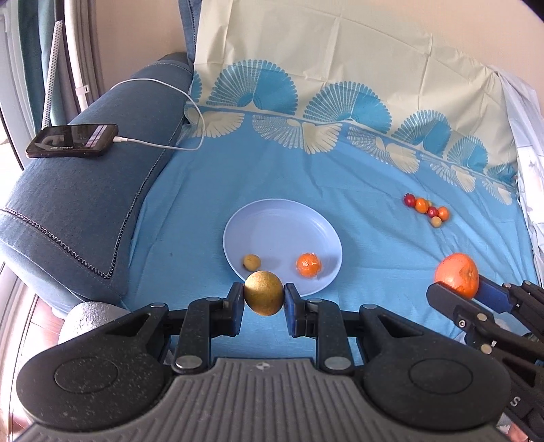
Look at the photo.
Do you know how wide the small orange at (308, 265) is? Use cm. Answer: 4.0 cm
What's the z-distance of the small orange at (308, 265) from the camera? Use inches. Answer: 14.4 in
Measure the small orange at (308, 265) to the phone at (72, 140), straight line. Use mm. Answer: 407 mm
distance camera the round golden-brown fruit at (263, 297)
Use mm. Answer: 131 mm
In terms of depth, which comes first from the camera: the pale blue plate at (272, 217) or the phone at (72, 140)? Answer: the phone
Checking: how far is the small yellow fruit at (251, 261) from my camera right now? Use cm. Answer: 37.1 cm
